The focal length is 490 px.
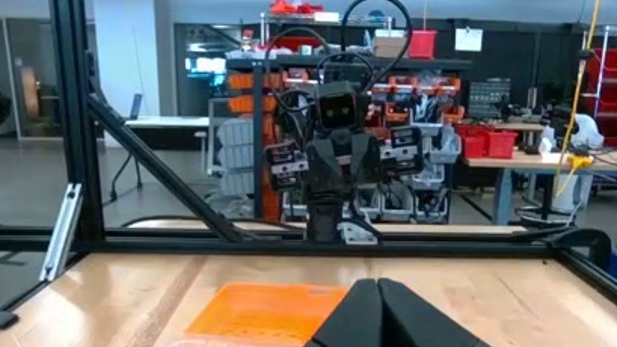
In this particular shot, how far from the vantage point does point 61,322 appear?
20.95 inches

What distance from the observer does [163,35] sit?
462.8 centimetres

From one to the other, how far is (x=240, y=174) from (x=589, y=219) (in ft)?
7.895

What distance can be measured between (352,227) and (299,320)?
29.9 cm

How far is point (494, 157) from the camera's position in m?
2.244

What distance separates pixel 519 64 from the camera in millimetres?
3902

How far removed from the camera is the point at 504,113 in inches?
144.37

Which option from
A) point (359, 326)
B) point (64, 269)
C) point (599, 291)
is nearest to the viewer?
point (359, 326)

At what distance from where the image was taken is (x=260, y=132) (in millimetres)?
2450

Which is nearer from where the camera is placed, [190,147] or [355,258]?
[355,258]

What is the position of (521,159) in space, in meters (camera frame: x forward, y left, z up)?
(2.256, -0.995, 0.065)

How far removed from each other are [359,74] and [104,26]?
4.471m

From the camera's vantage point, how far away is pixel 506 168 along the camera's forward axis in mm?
2368

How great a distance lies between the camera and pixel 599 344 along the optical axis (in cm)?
47.9

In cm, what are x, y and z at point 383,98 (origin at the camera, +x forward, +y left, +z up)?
(219.0, -33.6, 32.6)

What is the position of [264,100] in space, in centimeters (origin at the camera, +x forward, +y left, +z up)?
(244.5, 21.1, 35.2)

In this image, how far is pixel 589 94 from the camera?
3508mm

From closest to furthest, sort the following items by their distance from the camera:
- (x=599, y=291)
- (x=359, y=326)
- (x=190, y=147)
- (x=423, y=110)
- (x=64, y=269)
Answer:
(x=359, y=326) → (x=599, y=291) → (x=64, y=269) → (x=423, y=110) → (x=190, y=147)

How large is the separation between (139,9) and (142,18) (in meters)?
0.085

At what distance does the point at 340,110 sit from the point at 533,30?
3.880 metres

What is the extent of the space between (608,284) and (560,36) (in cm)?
387.4

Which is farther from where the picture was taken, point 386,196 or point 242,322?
point 386,196

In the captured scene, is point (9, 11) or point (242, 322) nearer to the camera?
point (242, 322)
